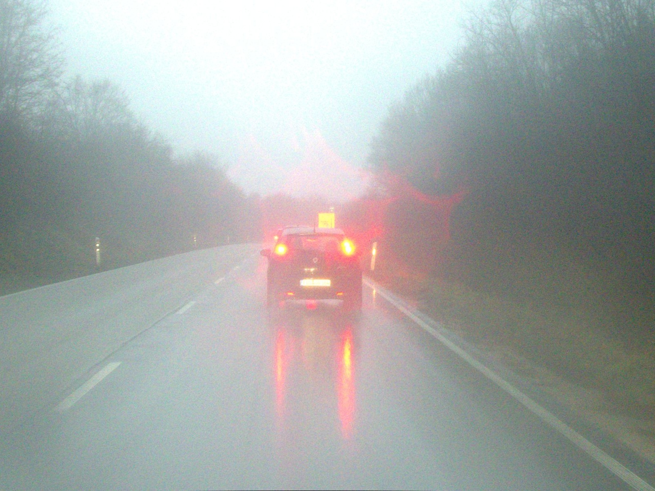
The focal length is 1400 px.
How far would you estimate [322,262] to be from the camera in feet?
77.1

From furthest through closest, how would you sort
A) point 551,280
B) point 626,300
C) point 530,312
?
point 551,280
point 626,300
point 530,312

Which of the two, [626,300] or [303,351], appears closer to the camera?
[303,351]

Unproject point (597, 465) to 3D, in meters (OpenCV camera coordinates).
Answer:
(1.79, 1.45, 9.32)

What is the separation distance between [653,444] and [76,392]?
510 cm

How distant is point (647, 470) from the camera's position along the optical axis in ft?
29.5

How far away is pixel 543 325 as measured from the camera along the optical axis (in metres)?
20.5

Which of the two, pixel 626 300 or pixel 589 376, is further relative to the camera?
pixel 626 300

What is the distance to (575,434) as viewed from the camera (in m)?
10.4

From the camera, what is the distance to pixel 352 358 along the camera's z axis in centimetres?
2337

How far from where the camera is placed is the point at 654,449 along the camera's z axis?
391 inches

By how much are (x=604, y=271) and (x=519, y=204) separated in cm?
1446

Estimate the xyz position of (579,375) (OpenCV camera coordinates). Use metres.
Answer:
(2.57, 1.31, 14.37)

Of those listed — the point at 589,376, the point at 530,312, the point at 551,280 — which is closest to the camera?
the point at 589,376

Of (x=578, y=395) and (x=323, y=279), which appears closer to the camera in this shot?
(x=578, y=395)

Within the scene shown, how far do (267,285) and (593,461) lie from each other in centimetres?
1413

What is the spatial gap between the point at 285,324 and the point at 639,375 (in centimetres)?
1000

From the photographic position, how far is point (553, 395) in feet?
43.4

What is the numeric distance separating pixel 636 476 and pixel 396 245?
3877 centimetres

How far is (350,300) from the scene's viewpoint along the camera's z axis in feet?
77.1

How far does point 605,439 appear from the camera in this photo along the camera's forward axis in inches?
406

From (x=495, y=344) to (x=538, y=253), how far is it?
640 inches

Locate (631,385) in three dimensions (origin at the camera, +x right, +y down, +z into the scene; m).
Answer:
(2.93, 1.34, 13.55)
